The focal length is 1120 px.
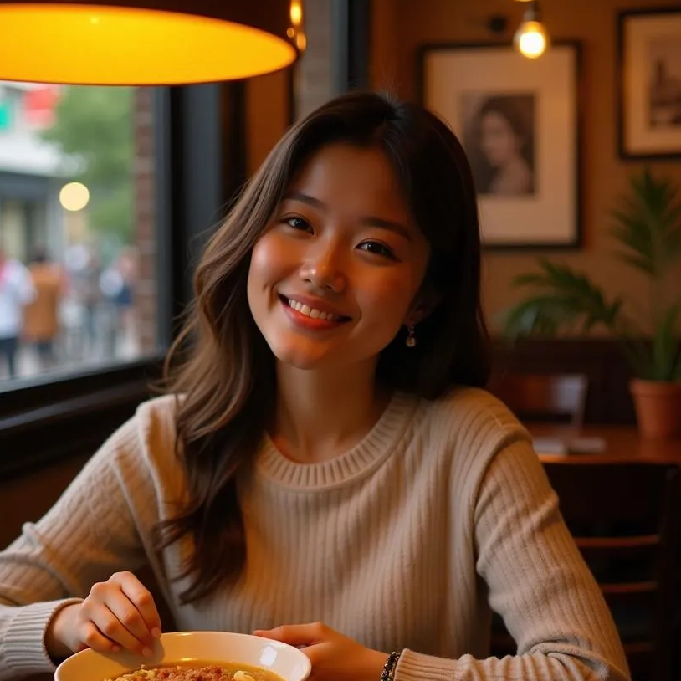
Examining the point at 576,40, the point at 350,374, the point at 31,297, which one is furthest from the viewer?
the point at 31,297

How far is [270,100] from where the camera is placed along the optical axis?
3.41 metres

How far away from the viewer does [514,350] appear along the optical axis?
4737mm

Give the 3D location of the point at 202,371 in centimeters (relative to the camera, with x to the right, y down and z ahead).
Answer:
(-20, 5, 165)

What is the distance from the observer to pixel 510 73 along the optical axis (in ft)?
15.7

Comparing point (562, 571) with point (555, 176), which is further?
point (555, 176)

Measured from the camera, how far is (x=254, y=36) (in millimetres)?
1119

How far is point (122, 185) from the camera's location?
9.05 meters

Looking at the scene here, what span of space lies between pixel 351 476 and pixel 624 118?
3.56m

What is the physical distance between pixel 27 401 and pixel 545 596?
119cm

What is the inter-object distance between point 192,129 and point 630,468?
1.63m

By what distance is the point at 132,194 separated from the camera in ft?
11.9

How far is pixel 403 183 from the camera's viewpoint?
1.46 m

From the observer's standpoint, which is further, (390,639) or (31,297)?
(31,297)

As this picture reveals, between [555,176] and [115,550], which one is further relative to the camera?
[555,176]

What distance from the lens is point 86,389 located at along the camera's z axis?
7.99ft

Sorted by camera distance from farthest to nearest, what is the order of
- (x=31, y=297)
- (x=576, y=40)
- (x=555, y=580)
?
1. (x=31, y=297)
2. (x=576, y=40)
3. (x=555, y=580)

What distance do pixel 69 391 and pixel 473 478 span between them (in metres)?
1.16

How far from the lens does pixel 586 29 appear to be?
4.72m

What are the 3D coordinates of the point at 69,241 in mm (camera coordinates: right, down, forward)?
(-2952, -1081, 12153)

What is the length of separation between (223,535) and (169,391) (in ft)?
0.92

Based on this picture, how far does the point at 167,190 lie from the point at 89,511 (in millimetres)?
1795

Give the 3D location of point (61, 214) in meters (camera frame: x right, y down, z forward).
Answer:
(-3.17, -1.43, 12.67)
